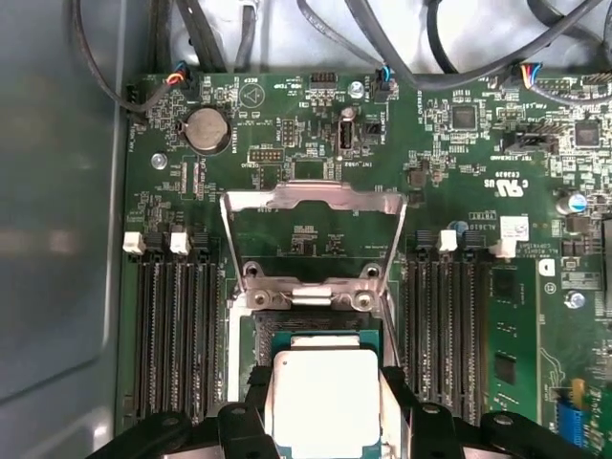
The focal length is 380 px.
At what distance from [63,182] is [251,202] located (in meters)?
0.076

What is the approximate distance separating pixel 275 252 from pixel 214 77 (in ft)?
0.298

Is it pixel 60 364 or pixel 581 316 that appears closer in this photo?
pixel 60 364

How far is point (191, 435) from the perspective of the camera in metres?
0.103

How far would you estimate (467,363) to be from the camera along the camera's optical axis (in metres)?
0.170

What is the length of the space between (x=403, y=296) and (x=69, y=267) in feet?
0.459

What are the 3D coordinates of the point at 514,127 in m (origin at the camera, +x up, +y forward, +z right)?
(0.051, 0.180, 0.101)

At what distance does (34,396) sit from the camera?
0.128 metres

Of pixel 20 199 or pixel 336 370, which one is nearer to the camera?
pixel 20 199

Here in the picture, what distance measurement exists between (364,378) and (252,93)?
13.9cm

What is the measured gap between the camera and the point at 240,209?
17.9cm

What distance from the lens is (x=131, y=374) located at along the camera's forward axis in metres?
0.174

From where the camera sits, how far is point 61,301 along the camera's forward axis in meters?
0.141

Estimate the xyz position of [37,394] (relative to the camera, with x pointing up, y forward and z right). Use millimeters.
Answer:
(-55, 129, -92)

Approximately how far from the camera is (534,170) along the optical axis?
178 millimetres

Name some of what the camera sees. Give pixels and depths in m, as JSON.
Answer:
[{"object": "round coin battery", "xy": [207, 129], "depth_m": 0.178}, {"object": "cpu cover", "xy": [310, 197], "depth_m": 0.179}, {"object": "green motherboard", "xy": [459, 191], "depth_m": 0.178}]

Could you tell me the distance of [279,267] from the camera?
17.8 centimetres
